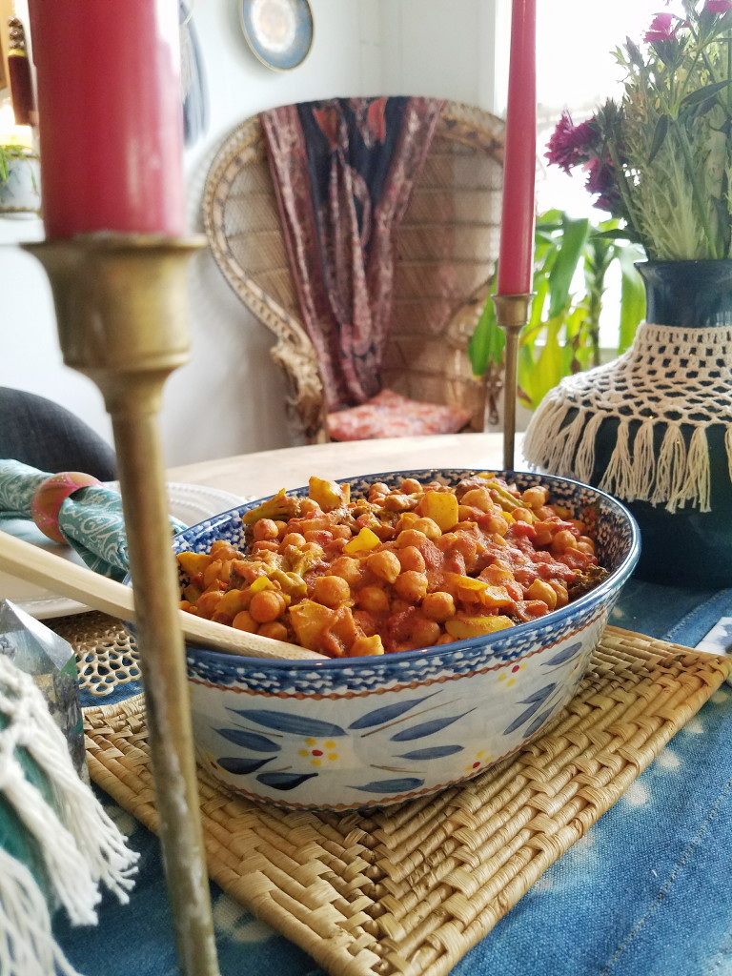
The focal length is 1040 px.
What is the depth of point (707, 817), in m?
0.620
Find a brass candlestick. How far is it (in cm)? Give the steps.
Position in the image: (513, 327)
Edge pixels: (509, 470), (513, 295)
Size in pixels = √((513 - 509)² + (470 - 295)²) = 175 px
Actual size ≈ 13.3 cm
Distance = focal length × actual size / size in pixels = 1040 × 13.3 / 175 = 79.0 cm
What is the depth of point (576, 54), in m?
2.446
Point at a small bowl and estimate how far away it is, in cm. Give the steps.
Position in the image: (400, 688)
Edge pixels: (201, 762), (635, 563)
Size in pixels = √((635 - 201)² + (762 - 563)²) = 477 px
Actual size ≈ 26.9 cm
Distance = focal length × actual size / size in pixels = 1040 × 26.9 / 477 = 58.6 cm
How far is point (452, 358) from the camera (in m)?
2.487
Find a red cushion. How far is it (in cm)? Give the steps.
Position in the image: (395, 418)
Edge pixels: (328, 421), (470, 415)
Size in pixels = √((470 - 328)² + (421 - 415)²) = 142 px
Actual size ≈ 31.9 cm
Distance = focal length × actual size / size in pixels = 1040 × 31.9 / 142 = 233.6 cm
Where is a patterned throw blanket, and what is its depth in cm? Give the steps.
Position in the image: (348, 220)
Edge pixels: (338, 408), (351, 100)
Size in pixels = √((351 - 338)² + (408 - 100)²) = 308 px
Actual size ≈ 71.7 cm
Distance = focal length × actual size / size in pixels = 1040 × 71.7 / 308 = 242.1 cm
